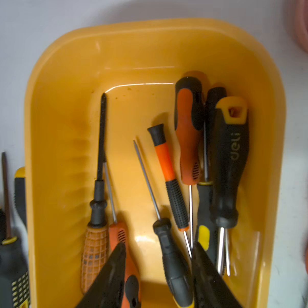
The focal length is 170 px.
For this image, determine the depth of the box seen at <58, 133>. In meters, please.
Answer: 0.140 m
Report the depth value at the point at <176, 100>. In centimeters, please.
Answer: 14.0 cm
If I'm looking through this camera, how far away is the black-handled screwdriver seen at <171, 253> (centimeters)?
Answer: 15.6 cm
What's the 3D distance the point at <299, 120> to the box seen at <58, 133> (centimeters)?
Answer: 19.9 cm
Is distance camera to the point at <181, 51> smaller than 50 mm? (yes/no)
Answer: no
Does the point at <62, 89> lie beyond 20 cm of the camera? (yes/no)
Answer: no
